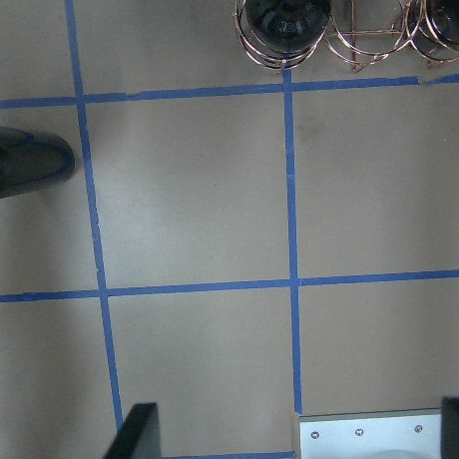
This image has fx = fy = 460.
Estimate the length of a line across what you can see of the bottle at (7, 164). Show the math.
Real size ≈ 6.5 cm
Endpoints: (7, 128), (7, 196)
Size in pixels = 196 - 128 = 68 px
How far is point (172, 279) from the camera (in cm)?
58.5
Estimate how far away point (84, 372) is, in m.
0.611
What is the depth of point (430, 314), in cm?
59.8
